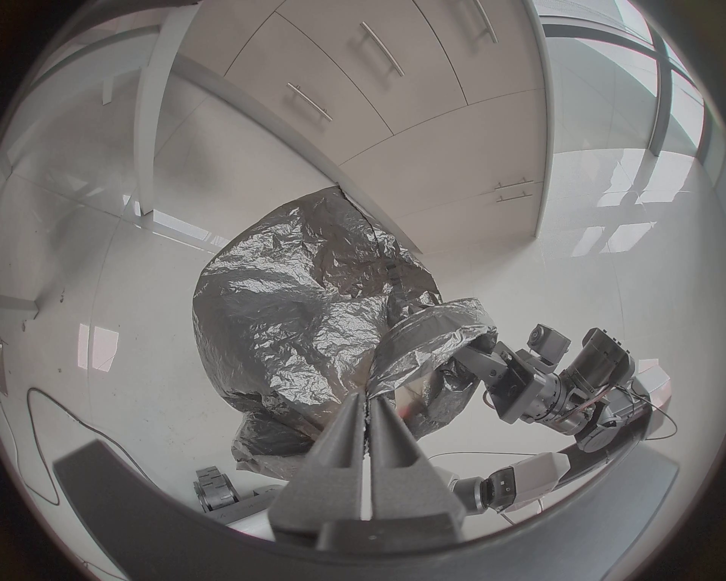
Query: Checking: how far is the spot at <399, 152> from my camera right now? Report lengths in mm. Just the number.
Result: 531
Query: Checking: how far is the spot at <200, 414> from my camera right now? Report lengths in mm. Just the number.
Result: 310
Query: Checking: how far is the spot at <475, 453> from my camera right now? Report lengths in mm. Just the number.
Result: 713
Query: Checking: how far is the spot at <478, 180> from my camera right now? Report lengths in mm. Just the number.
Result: 582
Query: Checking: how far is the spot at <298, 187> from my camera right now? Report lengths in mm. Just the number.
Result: 605
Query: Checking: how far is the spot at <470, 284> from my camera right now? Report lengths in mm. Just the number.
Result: 981
